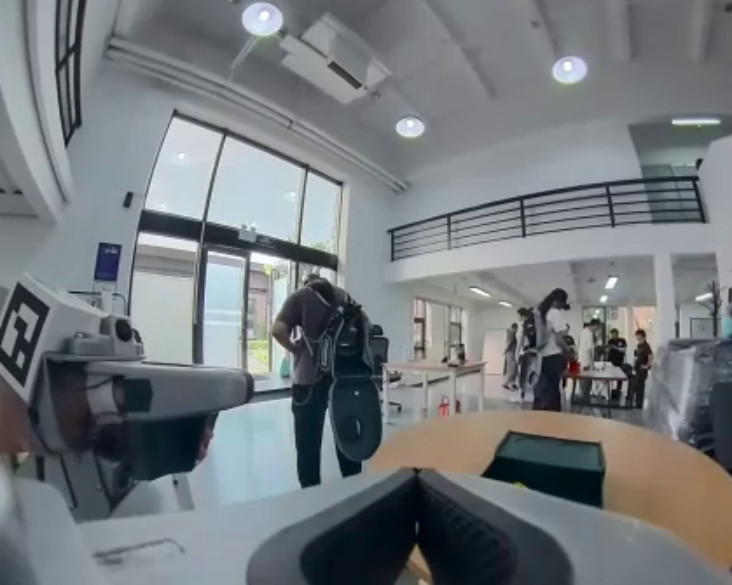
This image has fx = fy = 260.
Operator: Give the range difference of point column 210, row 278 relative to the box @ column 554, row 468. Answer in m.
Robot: 3.40 m
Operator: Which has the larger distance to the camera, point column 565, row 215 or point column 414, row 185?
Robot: point column 414, row 185
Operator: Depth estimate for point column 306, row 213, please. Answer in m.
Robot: 4.92 m
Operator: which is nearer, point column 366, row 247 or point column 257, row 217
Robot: point column 257, row 217
